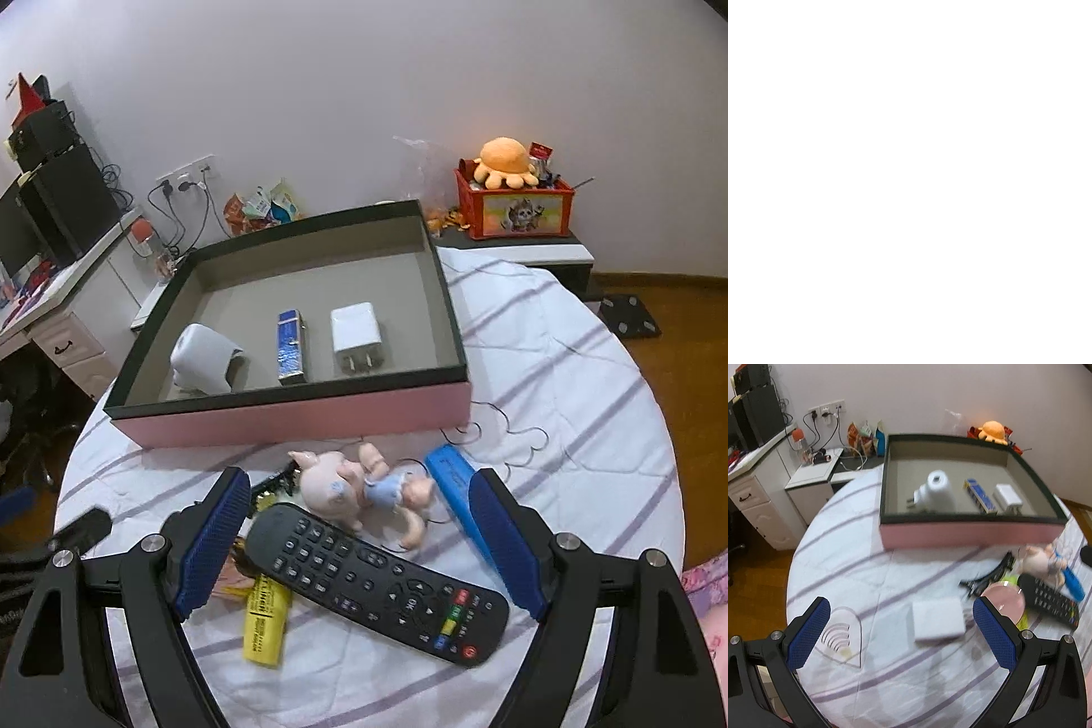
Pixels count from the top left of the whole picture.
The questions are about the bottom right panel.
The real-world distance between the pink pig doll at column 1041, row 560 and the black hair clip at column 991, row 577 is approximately 7.2 cm.
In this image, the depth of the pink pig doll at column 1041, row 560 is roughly 16.7 cm.
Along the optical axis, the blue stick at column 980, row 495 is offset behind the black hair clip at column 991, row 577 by 5.9 cm.
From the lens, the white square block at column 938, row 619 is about 15.0 cm away.
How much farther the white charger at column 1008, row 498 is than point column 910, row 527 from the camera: 5.7 cm.
